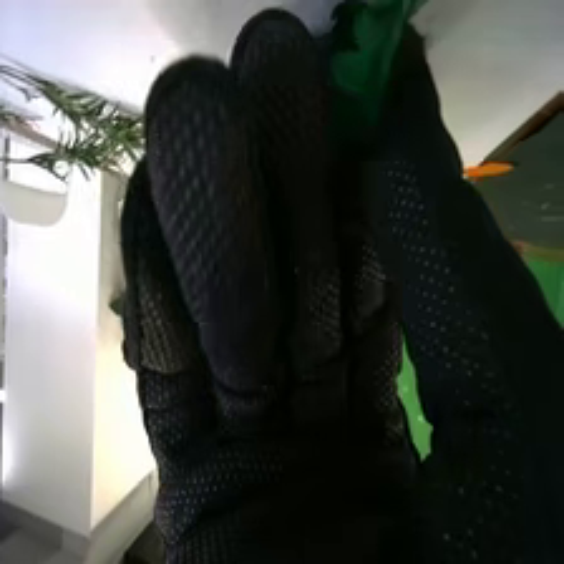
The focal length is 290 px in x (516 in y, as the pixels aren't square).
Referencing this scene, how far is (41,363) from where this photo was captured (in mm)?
2633

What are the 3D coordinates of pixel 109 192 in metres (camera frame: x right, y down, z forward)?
(-1.642, -0.461, 2.647)

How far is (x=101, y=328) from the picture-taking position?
262.1cm

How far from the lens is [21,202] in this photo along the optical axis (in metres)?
2.114

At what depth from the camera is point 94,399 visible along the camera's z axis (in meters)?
2.577

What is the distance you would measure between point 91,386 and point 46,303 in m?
0.620

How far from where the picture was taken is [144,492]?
10.887 ft

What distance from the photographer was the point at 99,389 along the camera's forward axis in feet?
8.589

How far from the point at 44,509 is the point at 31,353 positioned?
836 millimetres

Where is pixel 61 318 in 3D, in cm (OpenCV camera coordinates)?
(-205.6, 19.9, 259.7)

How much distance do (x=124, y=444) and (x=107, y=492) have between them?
28.6 cm

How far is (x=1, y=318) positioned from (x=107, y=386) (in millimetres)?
1044

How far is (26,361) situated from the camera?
266.0 centimetres

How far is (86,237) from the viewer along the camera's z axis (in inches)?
101.05
